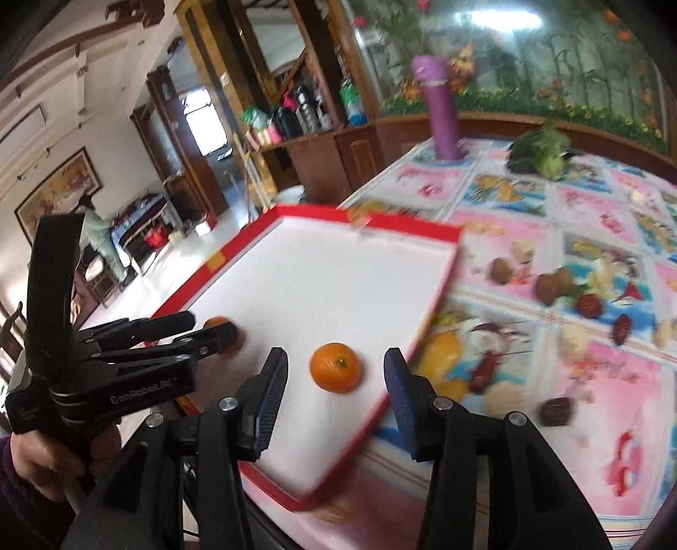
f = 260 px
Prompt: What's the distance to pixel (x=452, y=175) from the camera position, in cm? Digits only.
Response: 38.9

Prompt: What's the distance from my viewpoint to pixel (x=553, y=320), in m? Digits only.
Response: 0.152

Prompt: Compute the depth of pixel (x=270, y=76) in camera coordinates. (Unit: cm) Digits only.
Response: 159.9

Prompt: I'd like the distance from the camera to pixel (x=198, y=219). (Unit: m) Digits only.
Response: 3.492

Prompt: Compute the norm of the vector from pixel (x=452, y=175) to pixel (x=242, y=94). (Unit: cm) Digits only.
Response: 195.1

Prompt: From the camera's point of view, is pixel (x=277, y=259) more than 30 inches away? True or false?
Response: false

